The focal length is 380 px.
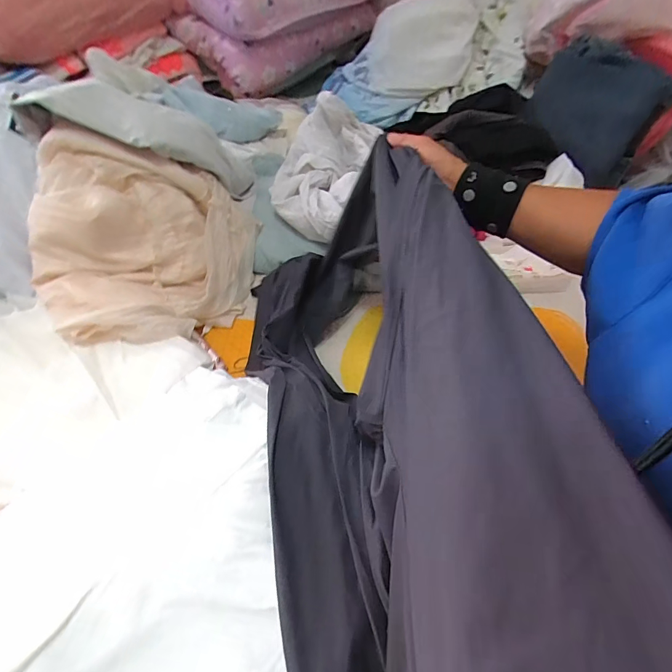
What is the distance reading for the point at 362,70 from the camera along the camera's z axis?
100.6 centimetres

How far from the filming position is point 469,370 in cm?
22.3

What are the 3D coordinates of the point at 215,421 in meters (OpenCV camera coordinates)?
(-0.111, 0.079, 0.351)

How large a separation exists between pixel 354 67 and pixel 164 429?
1.053m

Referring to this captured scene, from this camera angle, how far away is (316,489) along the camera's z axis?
12.51 inches

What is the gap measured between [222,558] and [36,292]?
0.471 meters

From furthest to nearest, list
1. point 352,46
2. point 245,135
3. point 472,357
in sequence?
1. point 352,46
2. point 245,135
3. point 472,357

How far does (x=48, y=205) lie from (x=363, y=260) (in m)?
0.415

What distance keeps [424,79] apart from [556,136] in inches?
15.54

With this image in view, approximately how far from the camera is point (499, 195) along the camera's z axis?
39.0 centimetres

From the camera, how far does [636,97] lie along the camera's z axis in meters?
0.646

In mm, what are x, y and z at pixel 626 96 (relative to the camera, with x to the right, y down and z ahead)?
(498, -410, 654)

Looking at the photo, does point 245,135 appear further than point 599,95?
Yes

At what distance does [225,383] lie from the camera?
39.9 cm

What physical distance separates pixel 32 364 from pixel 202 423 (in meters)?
0.293

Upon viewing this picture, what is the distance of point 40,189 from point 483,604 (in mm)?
661

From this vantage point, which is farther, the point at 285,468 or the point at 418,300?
the point at 285,468

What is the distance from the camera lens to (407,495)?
0.811 ft

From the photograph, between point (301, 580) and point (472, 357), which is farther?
point (301, 580)

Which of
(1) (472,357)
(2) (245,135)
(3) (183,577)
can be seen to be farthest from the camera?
(2) (245,135)

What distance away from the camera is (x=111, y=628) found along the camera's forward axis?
0.836ft

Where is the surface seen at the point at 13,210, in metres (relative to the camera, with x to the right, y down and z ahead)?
(-0.444, -0.173, 0.527)

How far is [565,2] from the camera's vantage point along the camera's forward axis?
2.447 feet
